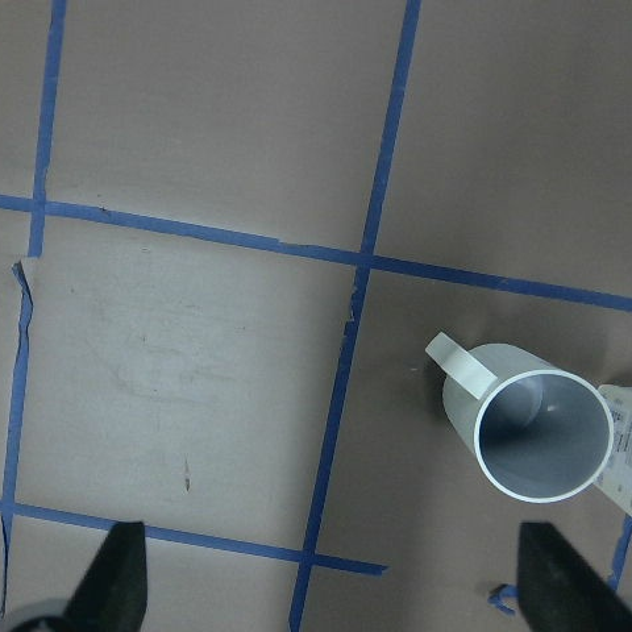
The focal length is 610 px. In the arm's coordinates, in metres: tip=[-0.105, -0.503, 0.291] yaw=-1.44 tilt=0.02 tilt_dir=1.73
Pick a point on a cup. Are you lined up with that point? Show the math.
Cup: pixel (539, 435)
Spot straight below the gripper: (306, 349)
Gap right in the image ≈ 0.166 m
Gap up in the image ≈ -0.062 m
Image right, in the arm's axes = (cos(yaw), sin(yaw)) = (cos(-1.44), sin(-1.44)) = (0.130, -0.991)
Image up, in the arm's axes = (-sin(yaw), cos(yaw)) = (0.991, 0.130)
Move = gap right * image right + gap up * image up = 0.166 * (0.130, -0.991) + (-0.062) * (0.991, 0.130) = (-0.040, -0.173) m
Target = tip + move = (-0.105, -0.503) + (-0.040, -0.173) = (-0.145, -0.676) m
Length of the move = sqrt((-0.040)^2 + (-0.173)^2) = 0.178 m
Lined up (within 0.02 m)? 0.178 >= 0.02, so no
